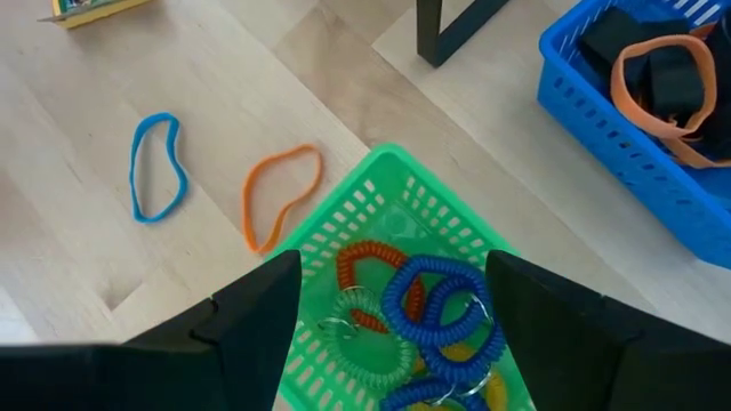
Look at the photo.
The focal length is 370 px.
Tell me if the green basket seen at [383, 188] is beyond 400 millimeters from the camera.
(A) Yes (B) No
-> B
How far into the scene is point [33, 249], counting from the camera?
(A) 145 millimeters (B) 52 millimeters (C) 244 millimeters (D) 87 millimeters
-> C
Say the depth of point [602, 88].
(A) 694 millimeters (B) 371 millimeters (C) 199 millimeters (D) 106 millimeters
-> C
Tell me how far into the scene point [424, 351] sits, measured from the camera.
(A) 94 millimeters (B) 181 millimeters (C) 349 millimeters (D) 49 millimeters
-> B
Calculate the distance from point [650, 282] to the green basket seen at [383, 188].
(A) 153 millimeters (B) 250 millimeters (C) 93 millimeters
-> A
